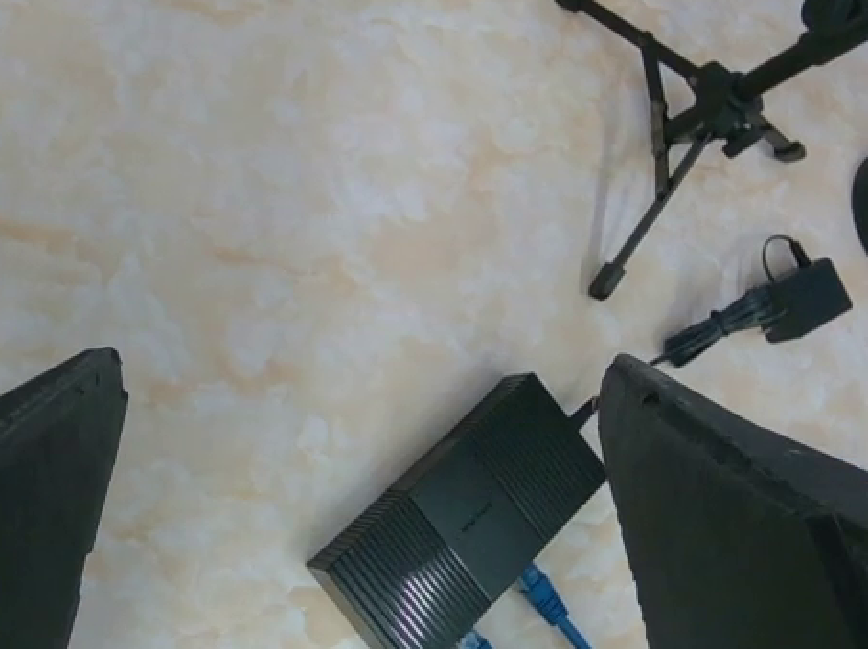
Am I, at my fingertips, closer than 60 cm to the black switch located at (466, 523)? True or false? True
Would a 50 cm advance of the TCP along its approach vector fall short of the small black plug block located at (805, 297)? True or false? False
how much do we shift the wrist sideways to center the fingers on the small black plug block located at (805, 297)
[centimetres] A rough figure will do. Right by 26 cm
